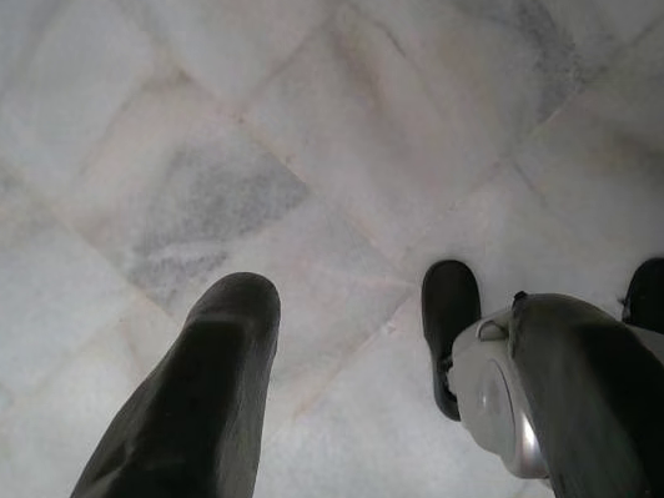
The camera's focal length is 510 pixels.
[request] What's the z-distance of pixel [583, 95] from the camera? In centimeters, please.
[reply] 59.9
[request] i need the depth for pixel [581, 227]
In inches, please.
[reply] 23.8
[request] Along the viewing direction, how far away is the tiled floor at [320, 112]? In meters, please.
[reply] 0.637
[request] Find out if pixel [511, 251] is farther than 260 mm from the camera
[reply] Yes
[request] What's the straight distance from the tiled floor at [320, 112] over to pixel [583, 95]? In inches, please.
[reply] 12.6
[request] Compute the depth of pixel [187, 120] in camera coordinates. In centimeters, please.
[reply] 65.6
